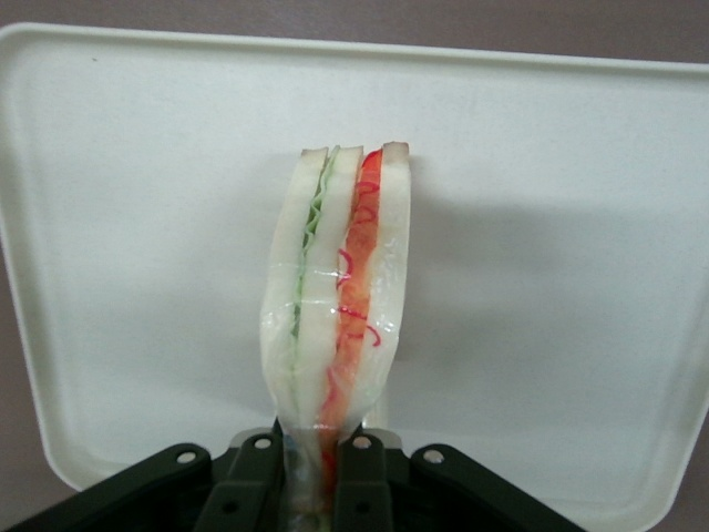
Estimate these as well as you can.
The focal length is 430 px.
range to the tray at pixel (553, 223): 21.5 centimetres
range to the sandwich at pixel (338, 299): 12.9 centimetres
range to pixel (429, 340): 23.7 centimetres
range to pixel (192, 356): 24.9 centimetres
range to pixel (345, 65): 19.7 centimetres
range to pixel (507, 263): 22.2 centimetres
